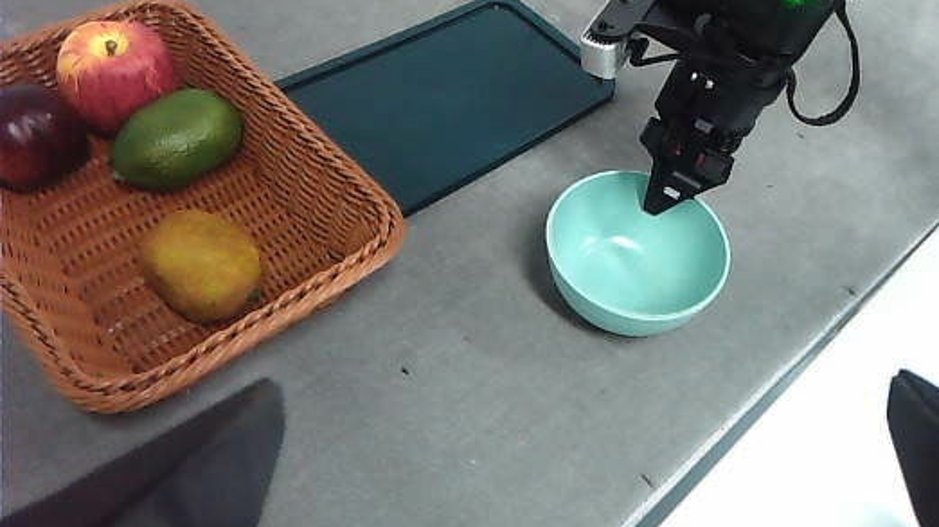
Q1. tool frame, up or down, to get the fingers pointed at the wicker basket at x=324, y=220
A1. For pointing at the wicker basket at x=324, y=220, the required vertical shift in the gripper frame is down.

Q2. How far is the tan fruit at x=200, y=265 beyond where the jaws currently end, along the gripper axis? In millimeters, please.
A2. Only counting the approach direction, the tan fruit at x=200, y=265 is forward of the fingertip plane by 313 mm.

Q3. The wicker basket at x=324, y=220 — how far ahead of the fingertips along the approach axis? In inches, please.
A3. Depth-wise, along the approach, the wicker basket at x=324, y=220 lies in front of the fingers by 15.2 in.

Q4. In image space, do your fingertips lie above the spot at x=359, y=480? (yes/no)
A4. Yes.

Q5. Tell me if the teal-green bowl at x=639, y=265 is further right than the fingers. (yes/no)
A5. yes

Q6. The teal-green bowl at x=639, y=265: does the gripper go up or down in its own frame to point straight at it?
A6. In the tool frame, the vertical direction toward the teal-green bowl at x=639, y=265 is down.

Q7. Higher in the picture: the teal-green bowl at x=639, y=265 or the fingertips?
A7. The teal-green bowl at x=639, y=265 is higher in the picture.

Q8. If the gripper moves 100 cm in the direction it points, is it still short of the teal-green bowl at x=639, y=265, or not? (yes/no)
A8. no

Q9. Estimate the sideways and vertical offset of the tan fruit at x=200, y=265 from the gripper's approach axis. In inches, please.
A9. To center the tan fruit at x=200, y=265 on the tool axis, the gripper moves 8.6 in left and 4.9 in down.

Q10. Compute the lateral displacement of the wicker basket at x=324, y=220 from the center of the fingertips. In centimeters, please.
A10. I need to move sideways to line up with the wicker basket at x=324, y=220, and the move is 17.2 cm left.

